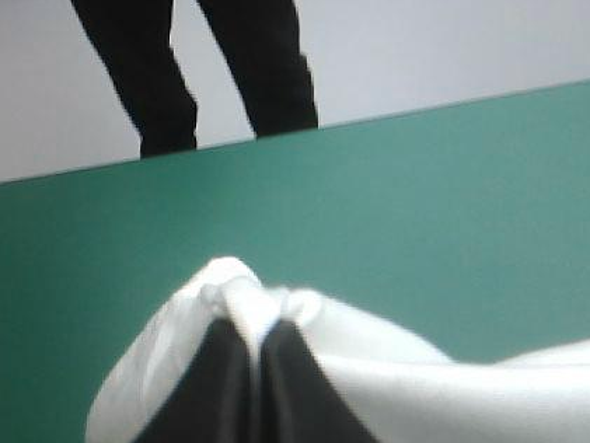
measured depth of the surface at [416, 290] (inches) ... 24
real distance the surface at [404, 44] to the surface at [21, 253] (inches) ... 66
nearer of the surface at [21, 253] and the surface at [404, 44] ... surface at [21, 253]
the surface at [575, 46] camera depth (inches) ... 82
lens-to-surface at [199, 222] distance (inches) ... 25
